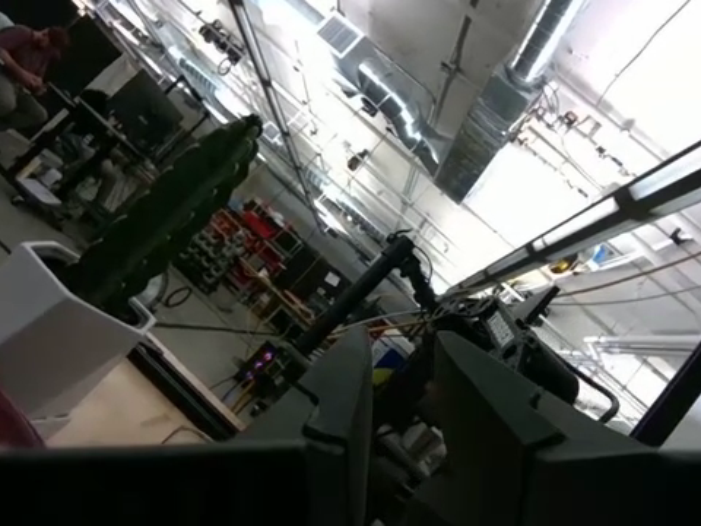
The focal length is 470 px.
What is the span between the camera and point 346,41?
11.495 ft

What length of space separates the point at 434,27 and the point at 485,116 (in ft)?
2.26

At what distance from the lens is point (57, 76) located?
13.333 feet

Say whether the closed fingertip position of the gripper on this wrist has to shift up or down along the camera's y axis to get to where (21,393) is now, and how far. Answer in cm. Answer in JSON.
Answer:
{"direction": "down", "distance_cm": 9.5}

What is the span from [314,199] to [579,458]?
4.86 m

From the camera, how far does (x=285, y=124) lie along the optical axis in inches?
189.03

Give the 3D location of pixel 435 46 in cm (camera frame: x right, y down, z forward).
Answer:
(55.0, -139.2, 301.6)

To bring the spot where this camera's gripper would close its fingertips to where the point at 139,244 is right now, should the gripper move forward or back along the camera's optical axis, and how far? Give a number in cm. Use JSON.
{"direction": "forward", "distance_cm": 34.0}

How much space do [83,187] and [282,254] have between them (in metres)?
1.75

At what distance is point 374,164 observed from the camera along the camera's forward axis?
15.625 feet

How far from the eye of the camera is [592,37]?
2218mm

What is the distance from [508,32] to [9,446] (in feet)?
9.04

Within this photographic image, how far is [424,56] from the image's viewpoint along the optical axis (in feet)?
10.50

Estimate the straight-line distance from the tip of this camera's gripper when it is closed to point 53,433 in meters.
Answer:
0.43

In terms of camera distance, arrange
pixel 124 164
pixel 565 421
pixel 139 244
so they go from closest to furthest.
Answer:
pixel 565 421 → pixel 139 244 → pixel 124 164

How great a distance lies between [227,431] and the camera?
0.68m

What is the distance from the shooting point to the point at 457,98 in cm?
328.8

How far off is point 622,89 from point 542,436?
2767 millimetres

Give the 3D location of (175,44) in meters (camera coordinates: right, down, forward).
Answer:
(-1.741, -2.183, 4.770)

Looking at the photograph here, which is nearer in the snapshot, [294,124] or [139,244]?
[139,244]

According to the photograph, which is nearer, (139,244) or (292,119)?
(139,244)

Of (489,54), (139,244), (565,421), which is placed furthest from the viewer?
(489,54)

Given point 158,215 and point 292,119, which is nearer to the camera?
point 158,215

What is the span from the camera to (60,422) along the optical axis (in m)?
0.42

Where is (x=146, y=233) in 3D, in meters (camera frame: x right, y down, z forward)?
(-0.191, -0.028, 0.450)

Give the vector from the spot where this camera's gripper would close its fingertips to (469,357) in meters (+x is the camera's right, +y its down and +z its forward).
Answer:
(0.009, -0.002, -0.021)

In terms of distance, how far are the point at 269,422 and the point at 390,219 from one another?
191.75 inches
